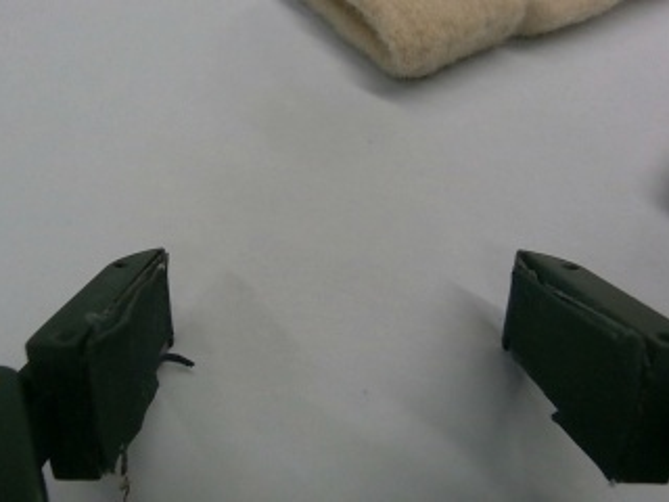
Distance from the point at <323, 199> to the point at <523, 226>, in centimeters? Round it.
6
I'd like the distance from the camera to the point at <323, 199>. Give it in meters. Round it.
0.13
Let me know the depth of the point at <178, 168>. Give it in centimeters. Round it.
13
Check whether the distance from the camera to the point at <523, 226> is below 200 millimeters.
yes
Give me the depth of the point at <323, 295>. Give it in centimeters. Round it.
12
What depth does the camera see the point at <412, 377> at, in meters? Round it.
0.11
